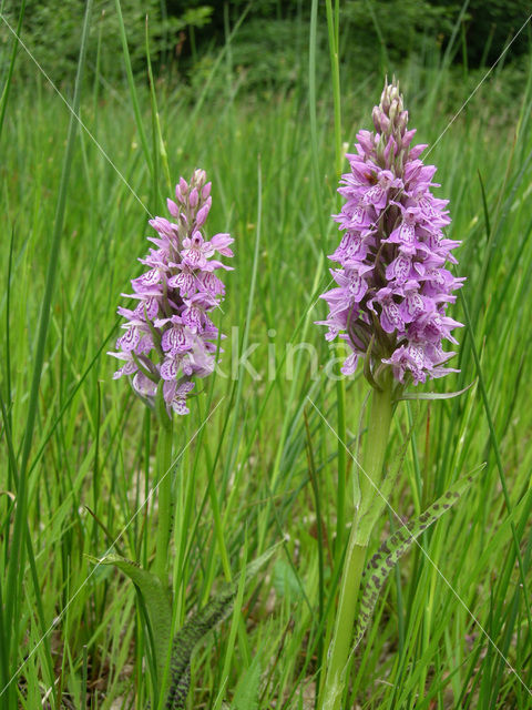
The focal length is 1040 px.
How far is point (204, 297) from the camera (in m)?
0.337
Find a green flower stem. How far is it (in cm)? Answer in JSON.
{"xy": [357, 547], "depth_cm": 31.2}
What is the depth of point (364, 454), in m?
0.323
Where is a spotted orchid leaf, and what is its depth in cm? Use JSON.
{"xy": [398, 551], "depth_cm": 31.1}
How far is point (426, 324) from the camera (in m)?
0.319
